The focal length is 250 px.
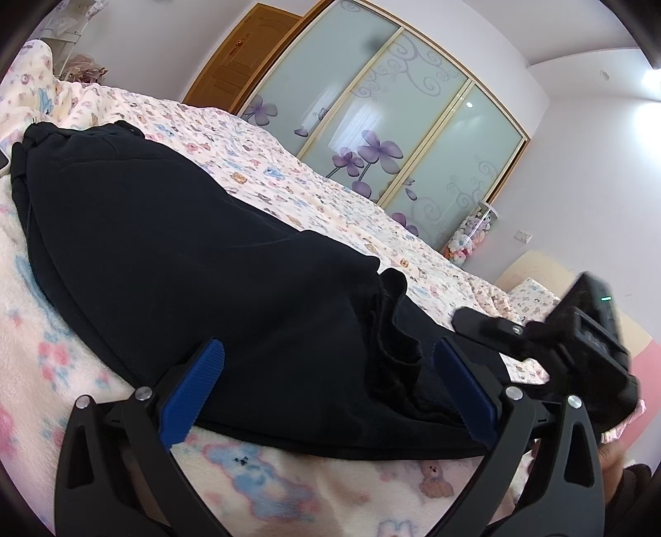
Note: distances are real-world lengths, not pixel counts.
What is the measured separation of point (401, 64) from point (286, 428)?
2561 millimetres

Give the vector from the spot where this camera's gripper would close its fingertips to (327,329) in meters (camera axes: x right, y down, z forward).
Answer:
(-0.001, 0.005, 0.037)

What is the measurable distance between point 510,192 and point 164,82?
146.02 inches

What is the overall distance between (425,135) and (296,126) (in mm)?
1147

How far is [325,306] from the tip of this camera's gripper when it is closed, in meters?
0.05

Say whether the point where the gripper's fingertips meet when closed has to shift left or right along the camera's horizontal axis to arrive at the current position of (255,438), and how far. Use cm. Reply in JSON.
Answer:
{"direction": "left", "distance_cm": 3.0}

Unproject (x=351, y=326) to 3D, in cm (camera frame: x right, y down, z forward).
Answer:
(1.6, 4.2, 18.5)

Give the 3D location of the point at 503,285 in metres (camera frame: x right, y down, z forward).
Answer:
(1.163, 0.103, 1.405)

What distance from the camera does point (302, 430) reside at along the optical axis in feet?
0.32

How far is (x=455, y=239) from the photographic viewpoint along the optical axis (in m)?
2.08

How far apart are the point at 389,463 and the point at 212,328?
119 mm

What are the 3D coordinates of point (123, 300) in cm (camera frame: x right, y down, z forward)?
(-9.7, 1.4, 9.0)

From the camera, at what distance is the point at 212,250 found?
153 millimetres

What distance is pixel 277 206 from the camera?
0.39 m

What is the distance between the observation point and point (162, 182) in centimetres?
16.1

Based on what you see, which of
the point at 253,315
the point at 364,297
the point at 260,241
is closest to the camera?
the point at 253,315

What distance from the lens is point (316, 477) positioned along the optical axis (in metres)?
0.08

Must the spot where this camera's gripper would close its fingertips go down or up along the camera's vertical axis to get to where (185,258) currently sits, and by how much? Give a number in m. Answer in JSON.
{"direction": "up", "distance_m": 0.041}

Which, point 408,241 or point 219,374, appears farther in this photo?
point 408,241

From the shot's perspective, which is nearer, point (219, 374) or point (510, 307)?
point (219, 374)

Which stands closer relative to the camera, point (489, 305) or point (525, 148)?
point (489, 305)

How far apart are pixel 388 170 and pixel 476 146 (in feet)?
3.15

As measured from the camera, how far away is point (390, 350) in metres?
0.19

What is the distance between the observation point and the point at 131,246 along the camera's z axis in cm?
11.0

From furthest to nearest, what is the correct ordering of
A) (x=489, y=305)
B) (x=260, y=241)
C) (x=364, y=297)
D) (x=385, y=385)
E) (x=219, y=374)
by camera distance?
(x=489, y=305), (x=364, y=297), (x=260, y=241), (x=385, y=385), (x=219, y=374)

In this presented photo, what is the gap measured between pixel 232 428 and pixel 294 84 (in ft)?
7.88

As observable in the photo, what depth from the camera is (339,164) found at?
6.774 ft
